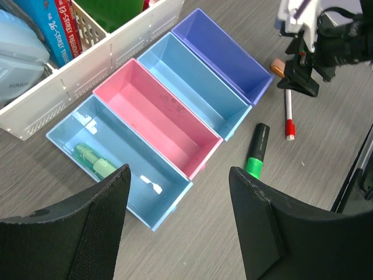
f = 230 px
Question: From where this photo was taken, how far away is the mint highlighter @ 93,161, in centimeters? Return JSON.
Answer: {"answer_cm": 31.7}

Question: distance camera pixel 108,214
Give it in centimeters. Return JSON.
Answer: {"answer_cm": 10.1}

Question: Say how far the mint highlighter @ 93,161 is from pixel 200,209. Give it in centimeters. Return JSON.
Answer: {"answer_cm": 17.5}

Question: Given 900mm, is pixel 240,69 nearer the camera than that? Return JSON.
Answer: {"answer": true}

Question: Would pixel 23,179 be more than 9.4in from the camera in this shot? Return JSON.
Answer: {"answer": true}

